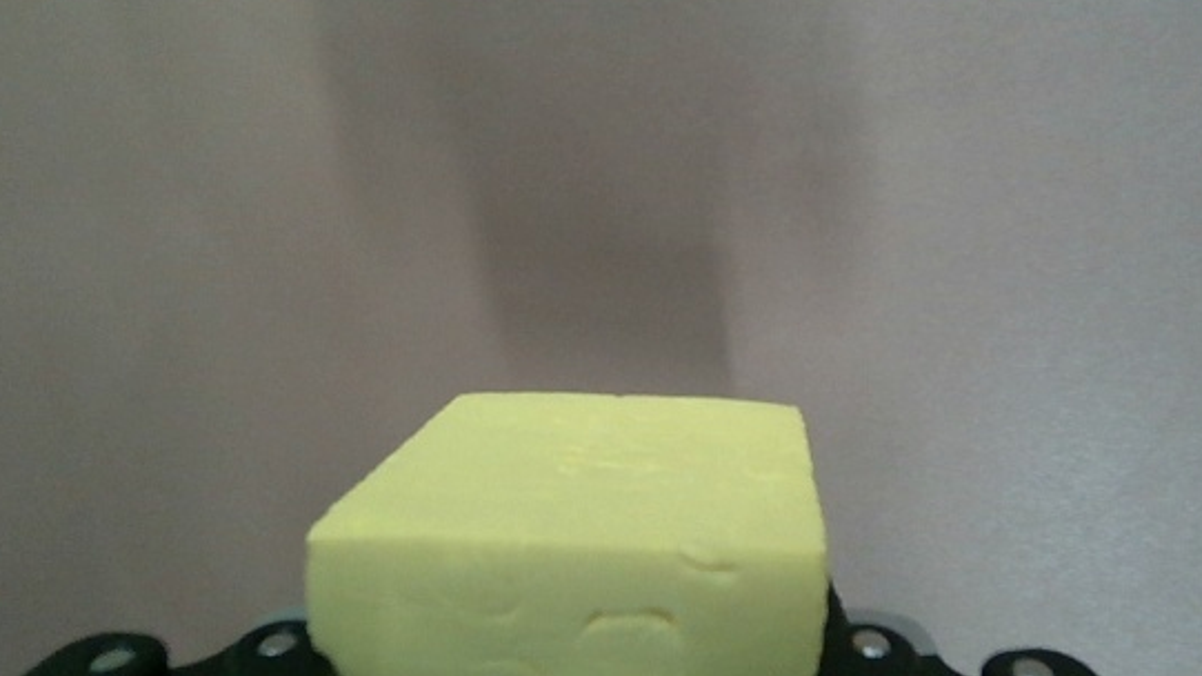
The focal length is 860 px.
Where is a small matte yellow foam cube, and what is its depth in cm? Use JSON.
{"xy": [574, 585], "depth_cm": 9.9}
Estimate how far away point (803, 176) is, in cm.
22.7
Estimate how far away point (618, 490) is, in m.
0.114
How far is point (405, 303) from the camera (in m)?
0.259
